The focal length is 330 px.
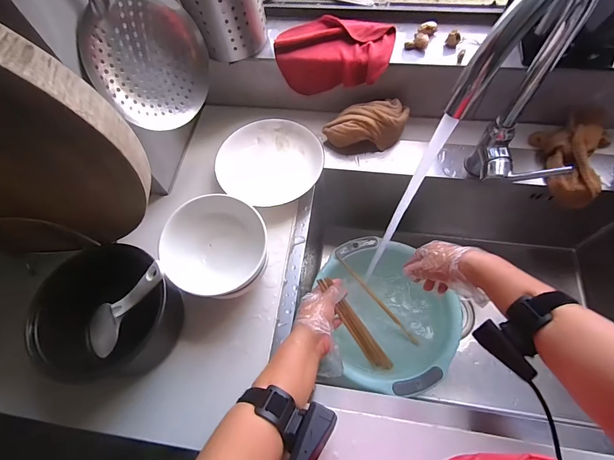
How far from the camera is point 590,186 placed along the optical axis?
0.540 meters

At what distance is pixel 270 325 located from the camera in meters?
0.479

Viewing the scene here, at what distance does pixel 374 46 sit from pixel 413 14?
4.55 inches

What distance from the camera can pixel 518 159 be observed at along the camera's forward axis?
60.2 cm

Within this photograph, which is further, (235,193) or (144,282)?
(235,193)

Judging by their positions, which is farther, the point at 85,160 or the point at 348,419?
the point at 348,419

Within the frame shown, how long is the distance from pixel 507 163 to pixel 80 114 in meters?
0.534

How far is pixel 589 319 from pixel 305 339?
11.83 inches

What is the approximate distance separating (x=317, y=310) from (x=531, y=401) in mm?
436

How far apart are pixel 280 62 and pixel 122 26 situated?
238 mm

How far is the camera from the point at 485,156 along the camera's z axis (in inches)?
20.45

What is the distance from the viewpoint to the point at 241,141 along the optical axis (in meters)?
0.601

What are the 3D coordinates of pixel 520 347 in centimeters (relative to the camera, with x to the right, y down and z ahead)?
(23.7, 13.1, 37.2)

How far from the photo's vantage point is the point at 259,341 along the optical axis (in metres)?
0.474

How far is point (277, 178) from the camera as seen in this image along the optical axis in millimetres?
569

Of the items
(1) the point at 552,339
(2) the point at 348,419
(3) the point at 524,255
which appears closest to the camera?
(1) the point at 552,339

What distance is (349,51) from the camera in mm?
556

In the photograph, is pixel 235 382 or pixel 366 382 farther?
pixel 366 382

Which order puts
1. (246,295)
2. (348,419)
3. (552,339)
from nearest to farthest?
(552,339)
(348,419)
(246,295)

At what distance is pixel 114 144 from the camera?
32.4 centimetres

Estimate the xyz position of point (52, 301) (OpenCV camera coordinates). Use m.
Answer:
(-0.324, 0.091, 0.426)

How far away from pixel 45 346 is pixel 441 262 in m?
0.510

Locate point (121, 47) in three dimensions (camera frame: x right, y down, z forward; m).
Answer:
(-0.235, -0.232, 0.425)
